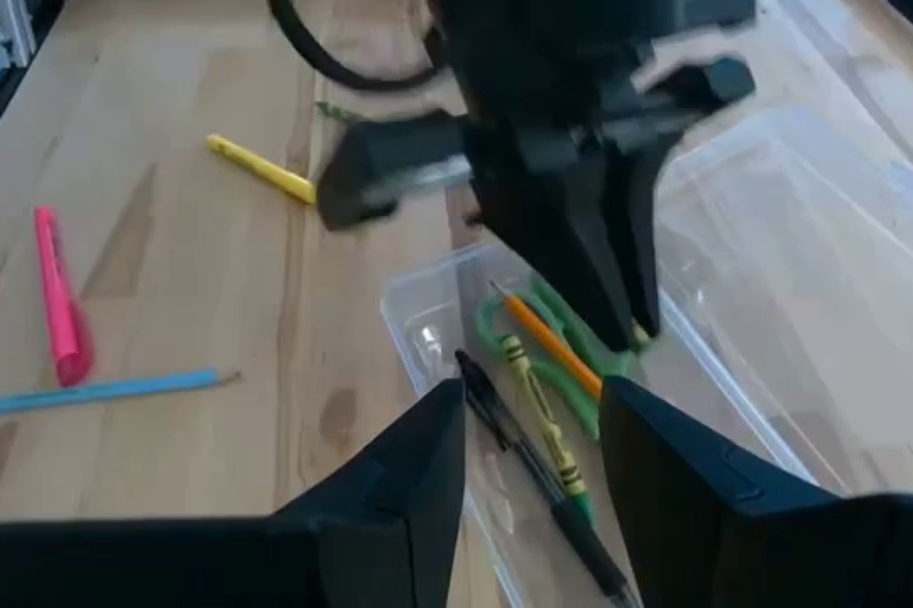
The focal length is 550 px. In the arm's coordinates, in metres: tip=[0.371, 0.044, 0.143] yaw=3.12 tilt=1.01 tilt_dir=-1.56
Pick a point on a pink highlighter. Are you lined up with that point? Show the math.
Pink highlighter: at (68, 330)
Spot straight below the gripper: (522, 570)
Error right in the image ≈ -0.233 m
Error up in the image ≈ 0.113 m
Image right, in the arm's axes = (cos(yaw), sin(yaw)) = (cos(3.12), sin(3.12)) = (-1.000, 0.022)
Image up, in the arm's axes = (-sin(yaw), cos(yaw)) = (-0.022, -1.000)
Move = error right · image right + error up · image up = -0.233 · (-1.000, 0.022) + 0.113 · (-0.022, -1.000) = (0.231, -0.118) m
Goal = tip + move = (0.371, 0.044) + (0.231, -0.118) = (0.602, -0.074) m
Distance to move = √(0.231² + (-0.118)²) = 0.259 m
Lined up (within 0.02 m)? 0.259 ≥ 0.02, so no
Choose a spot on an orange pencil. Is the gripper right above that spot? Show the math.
Orange pencil: at (519, 309)
Spot straight below the gripper: (522, 570)
Error right in the image ≈ 0.004 m
Error up in the image ≈ 0.118 m
Image right, in the arm's axes = (cos(yaw), sin(yaw)) = (cos(3.12), sin(3.12)) = (-1.000, 0.022)
Image up, in the arm's axes = (-sin(yaw), cos(yaw)) = (-0.022, -1.000)
Move = error right · image right + error up · image up = 0.004 · (-1.000, 0.022) + 0.118 · (-0.022, -1.000) = (-0.007, -0.118) m
Goal = tip + move = (0.371, 0.044) + (-0.007, -0.118) = (0.364, -0.074) m
Distance to move = √((-0.007)² + (-0.118)²) = 0.118 m
Lined up (within 0.02 m)? 0.118 ≥ 0.02, so no
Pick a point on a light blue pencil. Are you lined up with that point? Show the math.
Light blue pencil: at (188, 380)
Spot straight below the gripper: (522, 570)
Error right in the image ≈ -0.166 m
Error up in the image ≈ 0.087 m
Image right, in the arm's axes = (cos(yaw), sin(yaw)) = (cos(3.12), sin(3.12)) = (-1.000, 0.022)
Image up, in the arm's axes = (-sin(yaw), cos(yaw)) = (-0.022, -1.000)
Move = error right · image right + error up · image up = -0.166 · (-1.000, 0.022) + 0.087 · (-0.022, -1.000) = (0.164, -0.091) m
Goal = tip + move = (0.371, 0.044) + (0.164, -0.091) = (0.535, -0.047) m
Distance to move = √(0.164² + (-0.091)²) = 0.188 m
Lined up (within 0.02 m)? 0.188 ≥ 0.02, so no
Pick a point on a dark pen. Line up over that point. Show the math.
Dark pen: at (486, 402)
Spot straight below the gripper: (522, 570)
Error right in the image ≈ -0.015 m
Error up in the image ≈ 0.073 m
Image right, in the arm's axes = (cos(yaw), sin(yaw)) = (cos(3.12), sin(3.12)) = (-1.000, 0.022)
Image up, in the arm's axes = (-sin(yaw), cos(yaw)) = (-0.022, -1.000)
Move = error right · image right + error up · image up = -0.015 · (-1.000, 0.022) + 0.073 · (-0.022, -1.000) = (0.013, -0.073) m
Goal = tip + move = (0.371, 0.044) + (0.013, -0.073) = (0.384, -0.029) m
Distance to move = √(0.013² + (-0.073)²) = 0.074 m
Lined up before the move (within 0.02 m)? 0.074 ≥ 0.02, so no
